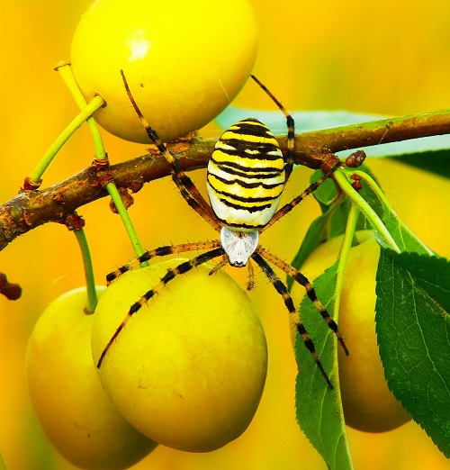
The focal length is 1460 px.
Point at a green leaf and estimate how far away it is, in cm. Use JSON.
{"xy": [315, 386], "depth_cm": 18.1}
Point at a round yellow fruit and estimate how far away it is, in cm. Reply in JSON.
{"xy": [359, 337], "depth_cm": 18.5}
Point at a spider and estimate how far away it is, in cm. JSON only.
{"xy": [238, 213], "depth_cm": 19.0}
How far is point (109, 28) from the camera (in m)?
0.180
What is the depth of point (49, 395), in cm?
19.2
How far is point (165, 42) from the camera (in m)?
0.178
